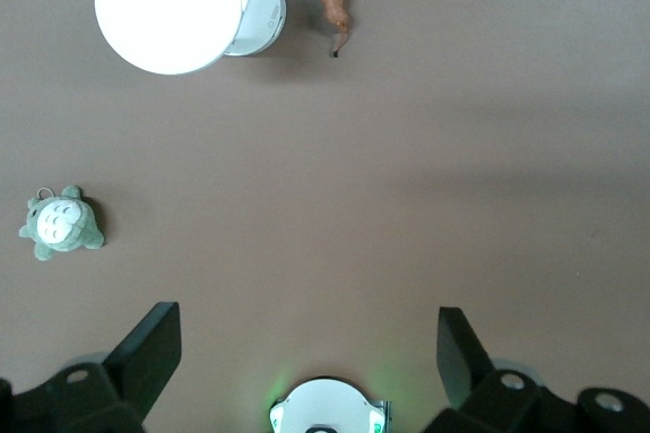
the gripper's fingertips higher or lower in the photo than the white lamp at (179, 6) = lower
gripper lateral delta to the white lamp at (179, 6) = 11.8 cm to the left
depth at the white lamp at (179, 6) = 35.2 cm
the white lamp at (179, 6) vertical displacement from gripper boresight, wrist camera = 17.5 cm up
